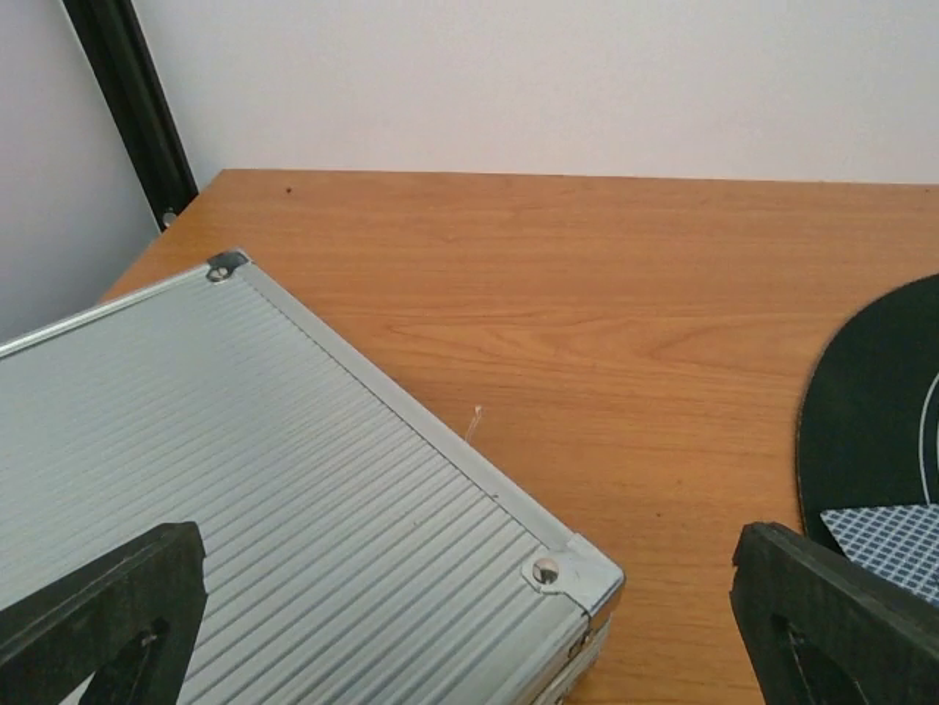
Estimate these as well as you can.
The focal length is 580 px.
<question>Which way to the case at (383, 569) from the tool tip, left or right?</question>
<answer>left</answer>
<question>What distance is the case from the camera at? I need it in inches. Roughly is fine. Just the number.</question>
<answer>5</answer>
